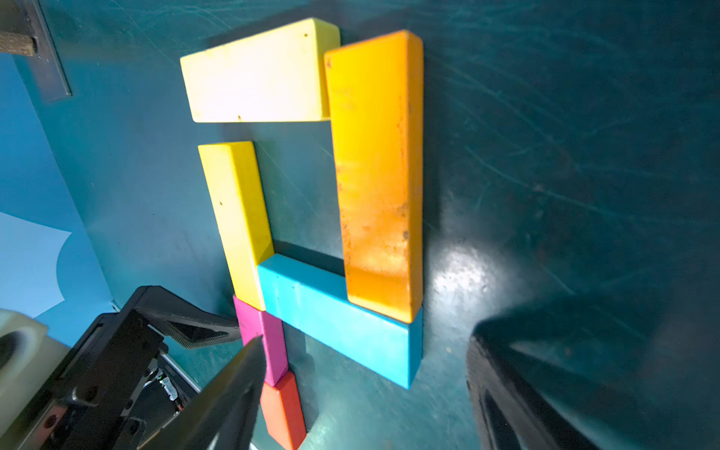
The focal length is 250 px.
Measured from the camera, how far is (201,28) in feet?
0.429

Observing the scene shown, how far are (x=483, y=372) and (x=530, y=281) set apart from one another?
1.25 inches

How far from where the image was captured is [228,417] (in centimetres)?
7.8

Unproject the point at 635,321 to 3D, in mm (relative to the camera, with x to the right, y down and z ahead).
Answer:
(74, 27, 68)

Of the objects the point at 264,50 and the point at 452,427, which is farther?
the point at 452,427

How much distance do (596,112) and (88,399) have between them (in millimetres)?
271

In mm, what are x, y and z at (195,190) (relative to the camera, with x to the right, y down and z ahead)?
(-120, -17, 184)

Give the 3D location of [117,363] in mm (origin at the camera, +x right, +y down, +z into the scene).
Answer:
(-164, 94, 171)

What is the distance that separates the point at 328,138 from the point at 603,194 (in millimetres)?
90

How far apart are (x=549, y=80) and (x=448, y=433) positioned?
0.136 m

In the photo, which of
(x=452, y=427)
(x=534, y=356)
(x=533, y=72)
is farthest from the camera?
(x=452, y=427)

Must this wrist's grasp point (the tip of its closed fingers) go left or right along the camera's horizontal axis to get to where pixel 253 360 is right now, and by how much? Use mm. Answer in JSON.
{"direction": "left", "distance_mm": 37}

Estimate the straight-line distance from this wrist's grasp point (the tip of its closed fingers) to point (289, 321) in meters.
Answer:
0.056

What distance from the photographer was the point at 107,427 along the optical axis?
0.164 m

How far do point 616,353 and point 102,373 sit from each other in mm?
261

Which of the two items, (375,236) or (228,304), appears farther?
(228,304)

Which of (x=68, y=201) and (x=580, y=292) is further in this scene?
(x=68, y=201)

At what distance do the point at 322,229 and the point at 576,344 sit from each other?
101mm

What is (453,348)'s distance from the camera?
0.332ft

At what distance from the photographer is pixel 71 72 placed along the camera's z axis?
0.264m

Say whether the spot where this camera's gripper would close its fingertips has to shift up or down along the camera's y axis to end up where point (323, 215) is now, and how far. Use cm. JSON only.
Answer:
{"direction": "up", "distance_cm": 5.1}

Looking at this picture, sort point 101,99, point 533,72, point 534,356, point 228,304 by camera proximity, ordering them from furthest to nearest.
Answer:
point 101,99 > point 228,304 > point 534,356 > point 533,72

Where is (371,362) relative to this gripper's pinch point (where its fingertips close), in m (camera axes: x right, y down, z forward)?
(0.004, 0.009, 0.014)

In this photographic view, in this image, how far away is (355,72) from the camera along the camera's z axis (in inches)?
3.05

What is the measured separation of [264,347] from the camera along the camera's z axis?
164 millimetres

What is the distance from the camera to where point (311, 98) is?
0.088 metres

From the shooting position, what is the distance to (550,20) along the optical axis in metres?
0.061
